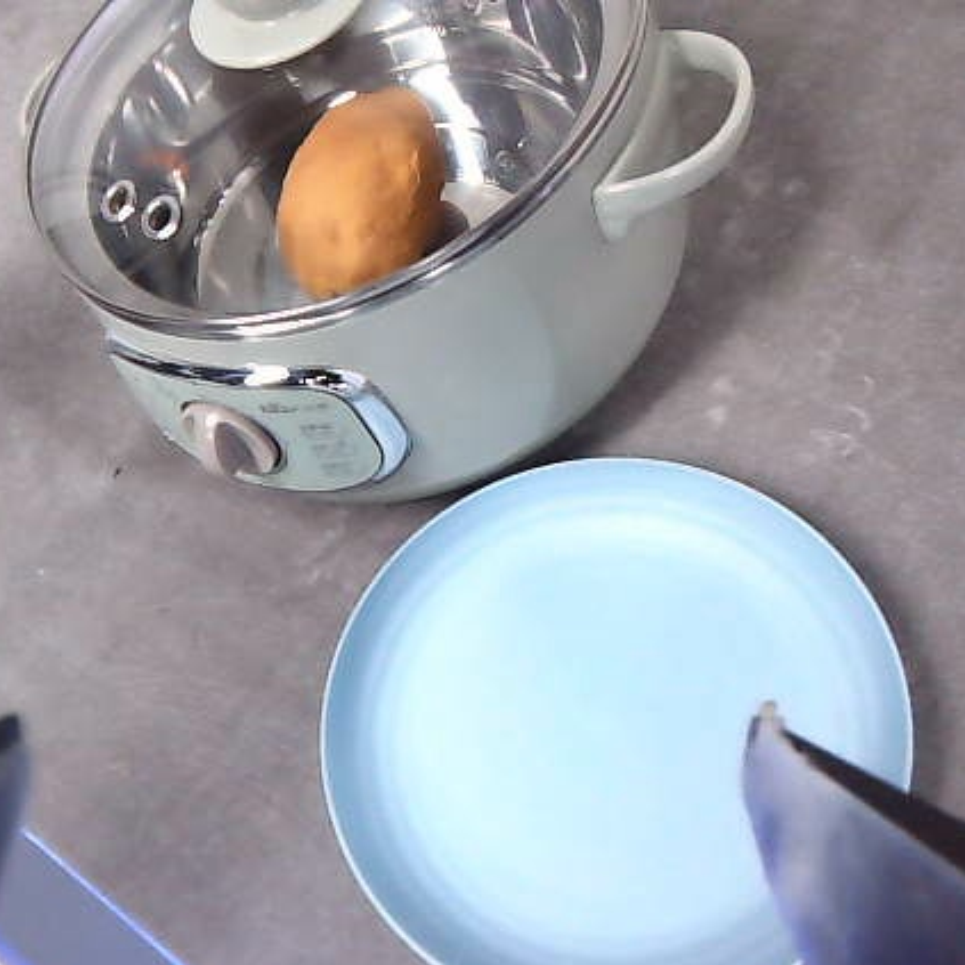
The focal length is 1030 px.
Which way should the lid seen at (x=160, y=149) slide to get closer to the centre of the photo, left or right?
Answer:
right
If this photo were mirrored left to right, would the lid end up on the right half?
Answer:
yes
